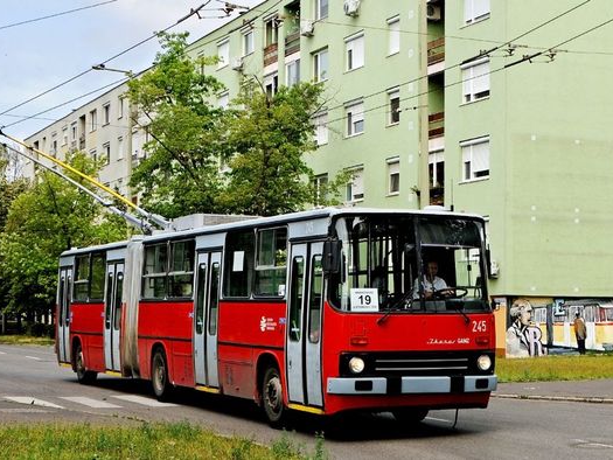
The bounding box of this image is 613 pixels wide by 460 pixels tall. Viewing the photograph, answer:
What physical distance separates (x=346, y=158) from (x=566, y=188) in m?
11.0

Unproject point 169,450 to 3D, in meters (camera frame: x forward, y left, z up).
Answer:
(11.65, 1.31, -2.12)

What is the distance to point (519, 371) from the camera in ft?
90.3

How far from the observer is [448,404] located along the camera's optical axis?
14.3 m

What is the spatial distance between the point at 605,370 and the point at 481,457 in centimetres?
1626

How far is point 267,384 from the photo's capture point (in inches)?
622

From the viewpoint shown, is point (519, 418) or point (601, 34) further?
point (601, 34)

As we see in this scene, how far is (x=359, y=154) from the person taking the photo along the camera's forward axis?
4696 centimetres

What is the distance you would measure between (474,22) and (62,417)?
1087 inches

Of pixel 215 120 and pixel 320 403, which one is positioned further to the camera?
pixel 215 120

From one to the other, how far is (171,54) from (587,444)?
36268 mm

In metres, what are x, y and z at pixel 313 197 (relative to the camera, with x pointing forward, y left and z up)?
(45.29, -0.26, 1.21)

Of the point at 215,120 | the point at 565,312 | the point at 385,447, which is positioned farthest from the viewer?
the point at 215,120

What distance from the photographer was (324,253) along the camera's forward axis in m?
14.0

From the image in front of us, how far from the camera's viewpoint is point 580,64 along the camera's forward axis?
39.9m

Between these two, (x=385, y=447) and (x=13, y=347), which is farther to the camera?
(x=13, y=347)

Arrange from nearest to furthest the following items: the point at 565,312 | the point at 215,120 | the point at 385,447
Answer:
the point at 385,447
the point at 565,312
the point at 215,120

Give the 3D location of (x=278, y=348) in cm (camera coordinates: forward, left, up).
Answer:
(1537, 36, -151)

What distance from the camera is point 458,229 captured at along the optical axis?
14.8m

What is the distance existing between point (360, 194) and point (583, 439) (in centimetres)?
3312

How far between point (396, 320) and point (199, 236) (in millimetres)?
5899

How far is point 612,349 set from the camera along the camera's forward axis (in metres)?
39.8

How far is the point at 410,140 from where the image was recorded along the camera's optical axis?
143 ft
